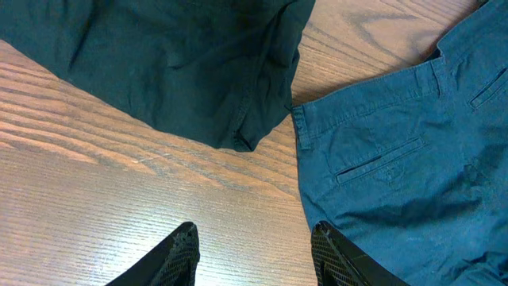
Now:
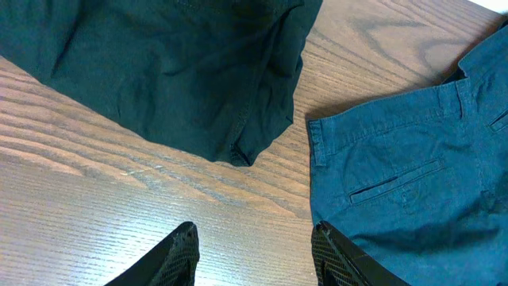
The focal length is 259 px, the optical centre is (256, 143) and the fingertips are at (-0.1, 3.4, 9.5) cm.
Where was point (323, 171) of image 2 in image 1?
[308, 154]
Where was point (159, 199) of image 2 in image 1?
[167, 185]
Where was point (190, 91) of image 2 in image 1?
[194, 83]
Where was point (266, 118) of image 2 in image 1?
[266, 107]
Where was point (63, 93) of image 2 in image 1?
[78, 87]
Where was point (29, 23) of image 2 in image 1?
[48, 22]
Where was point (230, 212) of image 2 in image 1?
[234, 196]
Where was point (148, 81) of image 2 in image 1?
[155, 74]
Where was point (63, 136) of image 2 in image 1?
[79, 127]
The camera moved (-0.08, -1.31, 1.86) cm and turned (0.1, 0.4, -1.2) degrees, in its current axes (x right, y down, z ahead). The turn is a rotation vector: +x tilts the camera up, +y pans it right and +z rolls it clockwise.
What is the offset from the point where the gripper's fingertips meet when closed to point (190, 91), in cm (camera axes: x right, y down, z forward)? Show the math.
In image 1: (194, 83)
Lens distortion: small
Without the rotation = (194, 83) rotated by (-0.1, -0.4, 1.2) degrees = (193, 82)
Shift in y = 82 - 91 = -9 px, too small to triangulate
Estimated depth ≈ 23.7 cm
Right of the camera = (x - centre x) × depth / focal length = (190 - 256) × 23.7 / 259 = -6.0 cm
Down from the camera = (y - centre y) × depth / focal length = (91 - 143) × 23.7 / 259 = -4.8 cm
Offset = (right, down, depth) - fingertips = (-6.0, -4.8, 23.7) - (-0.1, 3.4, 9.5) = (-5.9, -8.2, 14.2) cm
Between the fingers? no
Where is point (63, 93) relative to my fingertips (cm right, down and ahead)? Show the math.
In image 1: (78, 87)
Lens distortion: small
Without the rotation = (78, 87) rotated by (-0.1, -0.4, 1.2) degrees = (77, 83)
Shift in x = 77 - 63 = 14 px
Pixels from centre = 77 - 256 = -179 px
Depth = (focal length × move right - pixels from centre × move ahead) / shift = (259 × (-0.08) - (-179) × 1.86) / 14 = (-20.72 - (-332.94)) / 14 = 312.22 / 14 = 22.3 cm
Right of the camera ≈ -16.9 cm
Down from the camera ≈ -4.4 cm
Offset = (right, down, depth) - fingertips = (-16.9, -4.4, 22.3) - (-0.1, 3.4, 9.5) = (-16.8, -7.8, 12.8) cm
Between the fingers? no
